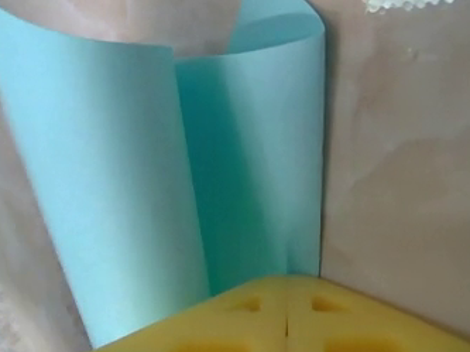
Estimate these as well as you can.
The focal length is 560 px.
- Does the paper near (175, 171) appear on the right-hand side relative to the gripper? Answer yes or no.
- No
